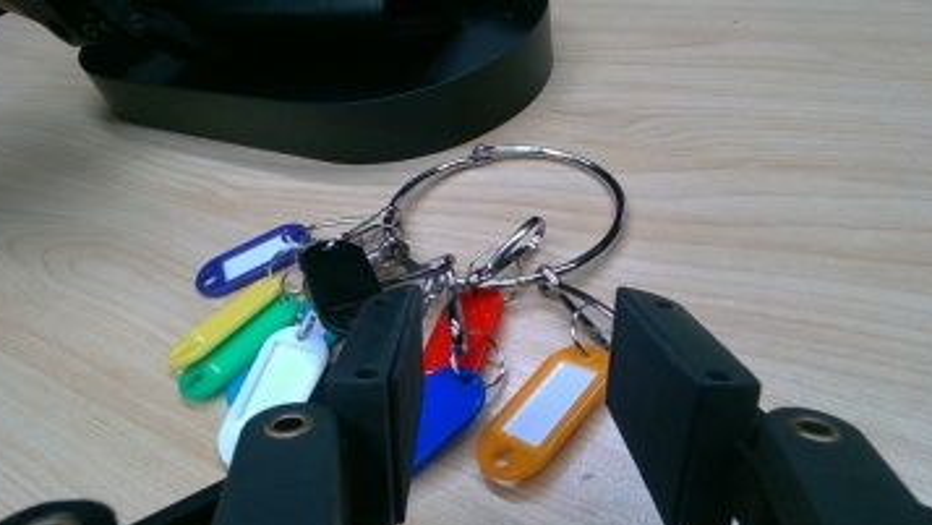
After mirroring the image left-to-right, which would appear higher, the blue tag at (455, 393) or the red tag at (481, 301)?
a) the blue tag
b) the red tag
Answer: b)
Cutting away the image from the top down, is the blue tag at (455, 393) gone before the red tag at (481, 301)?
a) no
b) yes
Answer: a)
